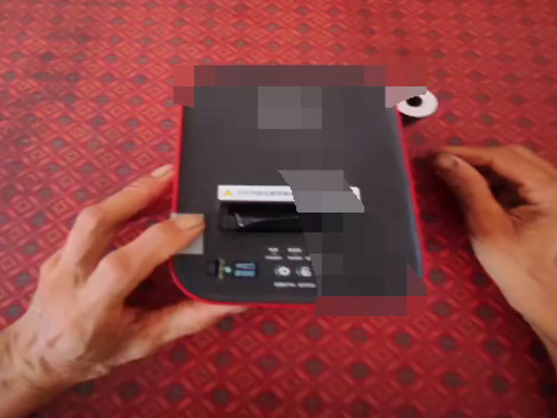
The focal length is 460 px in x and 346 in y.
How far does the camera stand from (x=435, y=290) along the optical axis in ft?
1.182

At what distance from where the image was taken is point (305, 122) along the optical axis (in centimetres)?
24.7

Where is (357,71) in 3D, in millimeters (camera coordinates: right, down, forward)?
(45, -97, 245)

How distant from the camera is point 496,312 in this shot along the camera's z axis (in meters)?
0.367

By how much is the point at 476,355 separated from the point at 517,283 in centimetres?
7.6

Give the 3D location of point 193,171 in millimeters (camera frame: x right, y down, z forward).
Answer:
(-44, -24, 241)

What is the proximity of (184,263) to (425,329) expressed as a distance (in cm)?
19.1

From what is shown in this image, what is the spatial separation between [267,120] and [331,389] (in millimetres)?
223

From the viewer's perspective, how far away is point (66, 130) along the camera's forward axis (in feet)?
1.074

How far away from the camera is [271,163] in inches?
9.80

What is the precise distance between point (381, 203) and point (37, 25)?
0.332 meters

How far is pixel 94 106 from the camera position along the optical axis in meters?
0.332

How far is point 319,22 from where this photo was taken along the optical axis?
36.3cm

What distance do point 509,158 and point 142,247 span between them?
240mm

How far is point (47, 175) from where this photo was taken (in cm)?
32.5

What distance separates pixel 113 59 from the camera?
33.5 cm

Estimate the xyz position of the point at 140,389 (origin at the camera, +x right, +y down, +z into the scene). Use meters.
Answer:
(-0.088, 0.138, 0.328)
